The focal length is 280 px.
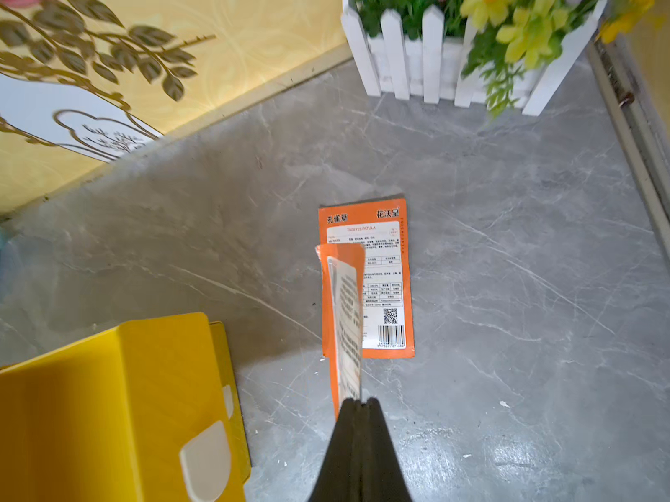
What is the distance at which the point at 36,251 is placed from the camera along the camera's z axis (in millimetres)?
518

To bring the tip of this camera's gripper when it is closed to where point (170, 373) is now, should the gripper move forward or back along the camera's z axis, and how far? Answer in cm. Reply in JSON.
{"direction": "forward", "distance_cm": 9.2}

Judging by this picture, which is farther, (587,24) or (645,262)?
(645,262)

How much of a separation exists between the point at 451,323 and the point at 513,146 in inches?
7.78

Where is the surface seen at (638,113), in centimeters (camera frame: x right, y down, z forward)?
(33.1, -14.0, 28.5)

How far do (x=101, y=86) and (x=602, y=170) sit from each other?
587 mm

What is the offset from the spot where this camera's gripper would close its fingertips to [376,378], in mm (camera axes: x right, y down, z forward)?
(43, 90, 237)

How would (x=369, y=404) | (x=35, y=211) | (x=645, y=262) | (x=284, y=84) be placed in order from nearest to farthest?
1. (x=369, y=404)
2. (x=645, y=262)
3. (x=284, y=84)
4. (x=35, y=211)

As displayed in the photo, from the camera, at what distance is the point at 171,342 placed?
19.5 centimetres

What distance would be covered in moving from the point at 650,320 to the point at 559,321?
0.079 metres

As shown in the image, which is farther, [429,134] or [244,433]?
[244,433]

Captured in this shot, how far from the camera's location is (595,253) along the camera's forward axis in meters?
0.273

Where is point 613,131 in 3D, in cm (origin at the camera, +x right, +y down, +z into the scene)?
(29.0, -11.7, 27.4)

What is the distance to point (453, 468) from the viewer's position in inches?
11.83

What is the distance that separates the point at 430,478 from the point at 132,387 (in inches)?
12.18

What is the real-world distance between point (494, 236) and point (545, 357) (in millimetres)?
128

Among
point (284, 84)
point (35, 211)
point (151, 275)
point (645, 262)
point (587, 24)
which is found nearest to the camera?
point (587, 24)

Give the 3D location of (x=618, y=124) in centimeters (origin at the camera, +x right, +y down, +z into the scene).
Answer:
(29.5, -12.3, 27.3)

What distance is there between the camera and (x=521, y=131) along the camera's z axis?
30.1 cm

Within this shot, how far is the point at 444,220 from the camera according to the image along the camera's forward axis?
0.320 meters

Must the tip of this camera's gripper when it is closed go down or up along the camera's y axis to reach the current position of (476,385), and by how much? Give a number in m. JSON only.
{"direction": "down", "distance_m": 0.086}

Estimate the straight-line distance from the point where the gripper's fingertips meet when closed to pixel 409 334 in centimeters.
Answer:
24.2

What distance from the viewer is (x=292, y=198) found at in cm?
38.1

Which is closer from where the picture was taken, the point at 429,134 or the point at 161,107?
the point at 429,134

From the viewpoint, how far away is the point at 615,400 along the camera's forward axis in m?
0.260

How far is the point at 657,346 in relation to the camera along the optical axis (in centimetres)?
25.2

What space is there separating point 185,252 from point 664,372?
0.572 metres
